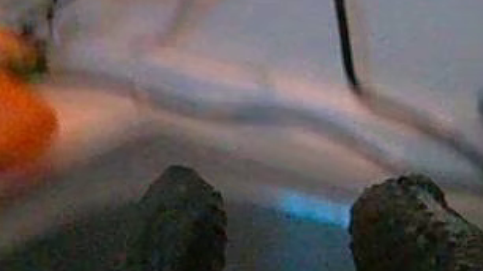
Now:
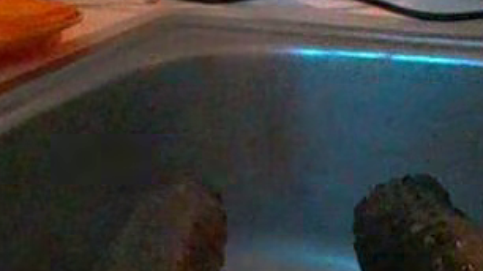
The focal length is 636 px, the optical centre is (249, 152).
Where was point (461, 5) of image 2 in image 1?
[450, 172]
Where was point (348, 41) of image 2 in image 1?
[331, 198]
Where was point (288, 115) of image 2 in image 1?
[258, 262]
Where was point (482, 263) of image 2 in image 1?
on the gripper
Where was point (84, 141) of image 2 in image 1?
out of view
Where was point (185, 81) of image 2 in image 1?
hidden
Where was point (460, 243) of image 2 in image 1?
on the gripper
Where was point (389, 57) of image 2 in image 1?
hidden
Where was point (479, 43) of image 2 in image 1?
hidden
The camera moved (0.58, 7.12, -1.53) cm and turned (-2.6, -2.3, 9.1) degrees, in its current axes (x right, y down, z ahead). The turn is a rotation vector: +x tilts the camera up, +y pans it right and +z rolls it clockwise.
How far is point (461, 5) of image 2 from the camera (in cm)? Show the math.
Match in image 1: (450, 172)
Lens distortion: small
Corrected for the turn = (450, 172) rotated by (2.6, 2.3, -9.1) degrees = (477, 109)
Shift in y = 109 - 5 = 104 px
Pixels from centre = 109 - 152 = -43 px
Depth = (focal length * move down - pixels from centre * move ahead) / shift = (636 * 7.12 - (-43) * (-1.53)) / 104 = (4528.32 - 65.79) / 104 = 4462.53 / 104 = 42.9 cm
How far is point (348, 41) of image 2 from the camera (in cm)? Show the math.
Match in image 1: (331, 198)
Lens distortion: small
Corrected for the turn = (331, 198) rotated by (2.6, 2.3, -9.1) degrees = (361, 154)
Shift in y = 154 - 41 = 113 px
Pixels from centre = 154 - 152 = 2 px
Depth = (focal length * move down - pixels from centre * move ahead) / shift = (636 * 7.12 - 2 * (-1.53)) / 113 = (4528.32 - (-3.06)) / 113 = 4531.38 / 113 = 40.1 cm
